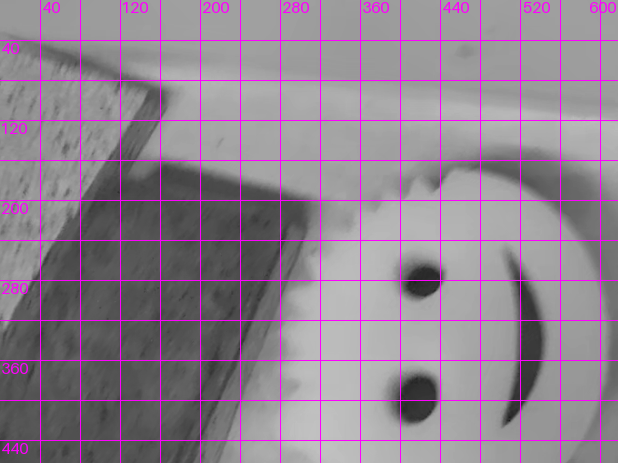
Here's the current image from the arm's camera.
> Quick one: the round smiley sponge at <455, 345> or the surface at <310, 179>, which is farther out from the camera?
surface at <310, 179>
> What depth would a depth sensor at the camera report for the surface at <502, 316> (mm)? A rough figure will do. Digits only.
197
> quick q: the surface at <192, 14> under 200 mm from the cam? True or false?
False.
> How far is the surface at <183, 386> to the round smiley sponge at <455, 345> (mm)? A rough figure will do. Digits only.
95
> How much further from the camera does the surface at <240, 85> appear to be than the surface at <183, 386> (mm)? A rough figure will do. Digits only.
49
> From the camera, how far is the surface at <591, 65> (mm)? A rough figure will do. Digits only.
239
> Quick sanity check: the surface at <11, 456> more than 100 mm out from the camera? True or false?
True.
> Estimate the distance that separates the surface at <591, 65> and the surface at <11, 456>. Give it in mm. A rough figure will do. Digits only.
238
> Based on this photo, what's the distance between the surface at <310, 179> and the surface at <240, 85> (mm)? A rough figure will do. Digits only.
52
